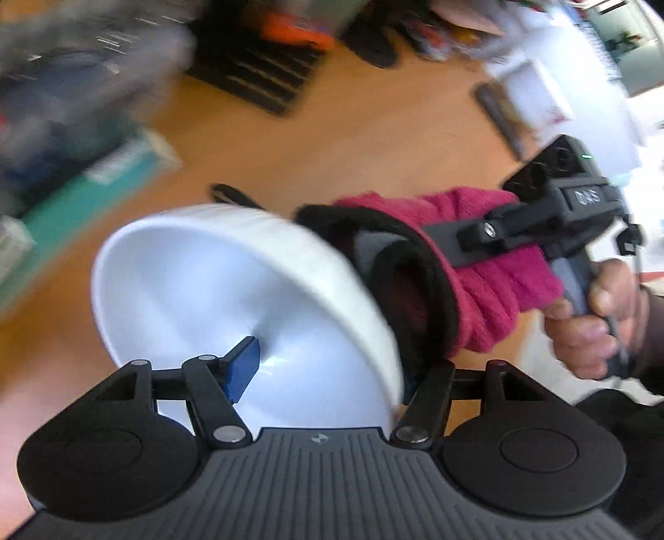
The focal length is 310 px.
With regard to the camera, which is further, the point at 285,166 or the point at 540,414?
the point at 285,166

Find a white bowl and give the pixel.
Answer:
[233, 291]

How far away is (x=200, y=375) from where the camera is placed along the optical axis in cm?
9.0

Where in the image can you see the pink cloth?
(490,270)

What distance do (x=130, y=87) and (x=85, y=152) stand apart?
49mm

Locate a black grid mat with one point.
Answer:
(253, 79)

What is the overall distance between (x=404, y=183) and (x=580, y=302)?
0.655 feet

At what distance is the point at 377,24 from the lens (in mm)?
327

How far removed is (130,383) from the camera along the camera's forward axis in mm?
83

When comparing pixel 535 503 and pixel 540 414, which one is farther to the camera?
pixel 540 414

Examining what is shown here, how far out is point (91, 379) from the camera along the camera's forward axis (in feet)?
0.449

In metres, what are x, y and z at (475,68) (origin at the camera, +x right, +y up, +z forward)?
(0.322, 0.469, 0.494)

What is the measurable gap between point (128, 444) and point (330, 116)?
0.279 m

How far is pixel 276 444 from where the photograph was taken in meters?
0.060

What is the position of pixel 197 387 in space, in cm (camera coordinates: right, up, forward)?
(-3.8, -3.0, 8.3)

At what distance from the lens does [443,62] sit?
1.358 ft

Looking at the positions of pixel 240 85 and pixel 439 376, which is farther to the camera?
pixel 240 85

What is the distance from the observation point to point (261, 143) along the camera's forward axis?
21.4cm

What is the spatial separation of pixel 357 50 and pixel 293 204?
24.2cm

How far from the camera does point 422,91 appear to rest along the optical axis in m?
0.349
